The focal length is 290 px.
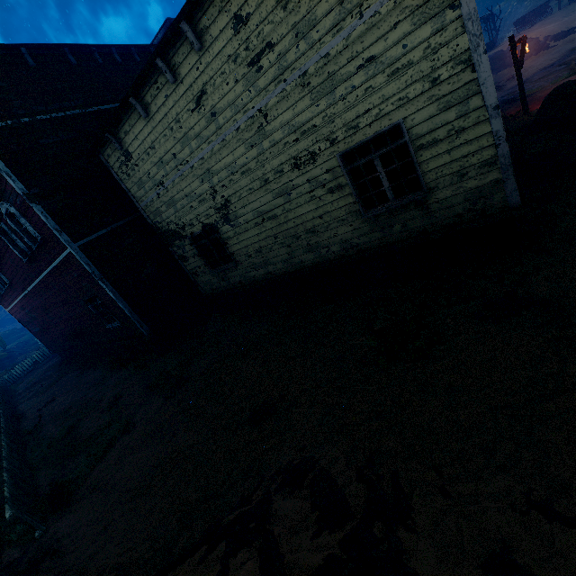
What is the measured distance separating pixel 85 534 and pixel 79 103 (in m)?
13.3

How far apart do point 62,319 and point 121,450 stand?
36.3 feet

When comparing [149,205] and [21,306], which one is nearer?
[149,205]

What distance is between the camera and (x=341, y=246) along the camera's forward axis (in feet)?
24.4

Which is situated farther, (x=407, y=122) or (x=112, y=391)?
(x=112, y=391)

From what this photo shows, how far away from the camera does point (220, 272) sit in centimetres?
1030

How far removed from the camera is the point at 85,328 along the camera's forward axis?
14.2 metres

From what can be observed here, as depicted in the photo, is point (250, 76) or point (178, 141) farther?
point (178, 141)

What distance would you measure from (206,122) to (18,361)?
46.9 m

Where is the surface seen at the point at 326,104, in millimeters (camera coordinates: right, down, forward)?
(757, -3624, 5699)

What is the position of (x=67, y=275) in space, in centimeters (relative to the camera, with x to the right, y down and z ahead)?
(-865, -48, 1128)

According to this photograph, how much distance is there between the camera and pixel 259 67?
585cm

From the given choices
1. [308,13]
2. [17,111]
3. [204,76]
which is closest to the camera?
[308,13]

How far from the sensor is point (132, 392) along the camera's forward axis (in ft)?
32.9

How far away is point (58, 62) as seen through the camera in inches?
411

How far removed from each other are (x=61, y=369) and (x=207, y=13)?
22.4 meters

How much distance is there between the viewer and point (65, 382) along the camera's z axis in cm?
1599

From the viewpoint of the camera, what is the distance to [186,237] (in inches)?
393

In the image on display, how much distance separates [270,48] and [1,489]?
46.3ft

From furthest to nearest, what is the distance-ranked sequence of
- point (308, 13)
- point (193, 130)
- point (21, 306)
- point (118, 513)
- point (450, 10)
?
point (21, 306) > point (193, 130) > point (118, 513) > point (308, 13) > point (450, 10)

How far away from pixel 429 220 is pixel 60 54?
1407 centimetres

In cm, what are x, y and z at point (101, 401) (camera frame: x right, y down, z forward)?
(-698, 426, 1077)

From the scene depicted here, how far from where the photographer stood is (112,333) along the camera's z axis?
1280 cm
